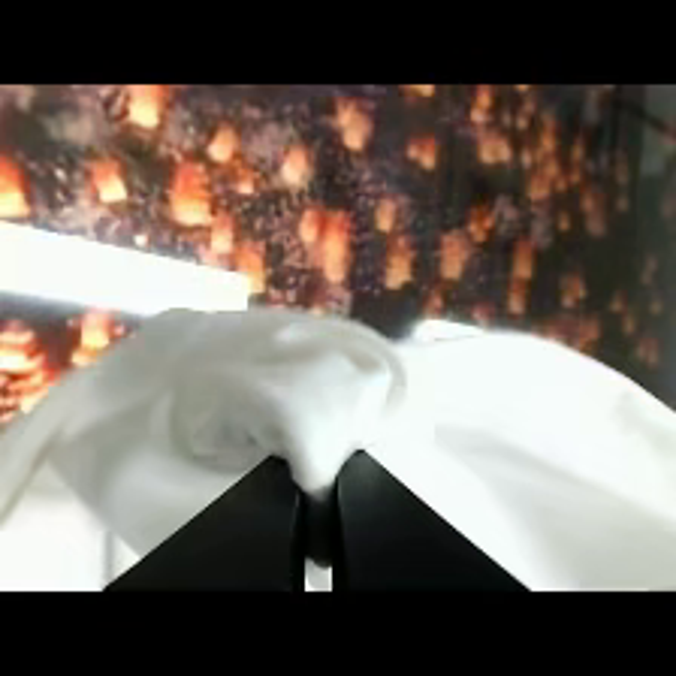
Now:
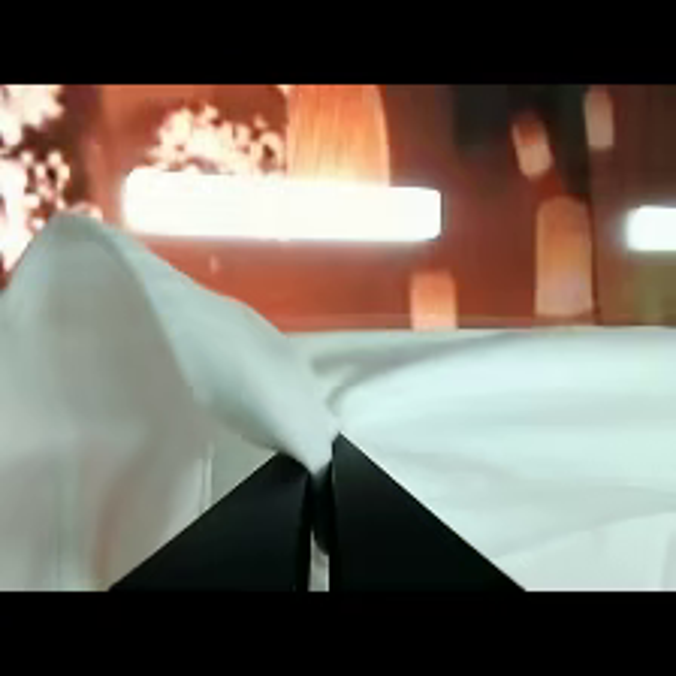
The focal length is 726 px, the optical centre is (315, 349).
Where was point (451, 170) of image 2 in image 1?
[144, 167]
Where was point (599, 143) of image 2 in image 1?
[287, 178]
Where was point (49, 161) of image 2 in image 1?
out of view
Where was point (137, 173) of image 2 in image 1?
out of view
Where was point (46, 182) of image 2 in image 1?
out of view
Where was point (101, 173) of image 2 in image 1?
out of view
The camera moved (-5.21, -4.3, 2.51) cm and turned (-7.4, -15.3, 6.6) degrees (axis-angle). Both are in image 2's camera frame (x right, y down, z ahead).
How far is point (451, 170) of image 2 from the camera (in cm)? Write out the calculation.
Same point in image 1: (144, 167)
Lens distortion: small
With the camera's turn undone = (144, 167) rotated by (7.4, 15.3, -6.6) degrees = (313, 81)
Parallax in x = 313 − 451 = -138 px
Pixels from centre = 313 − 315 = -2 px
Depth = (focal length × move right − pixels from centre × move ahead) / parallax = (726 × (-5.21) − (-2) × 2.51) / (-138) = (-3782.46 − (-5.02)) / (-138) = -3777.44 / (-138) = 27.4 cm
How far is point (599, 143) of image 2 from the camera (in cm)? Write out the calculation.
Same point in image 1: (287, 178)
Lens distortion: small
With the camera's turn undone = (287, 178) rotated by (7.4, 15.3, -6.6) degrees = (460, 63)
Parallax in x = 460 − 599 = -139 px
Pixels from centre = 460 − 315 = 145 px
Depth = (focal length × move right − pixels from centre × move ahead) / parallax = (726 × (-5.21) − 145 × 2.51) / (-139) = (-3782.46 − 363.95) / (-139) = -4146.41 / (-139) = 29.8 cm
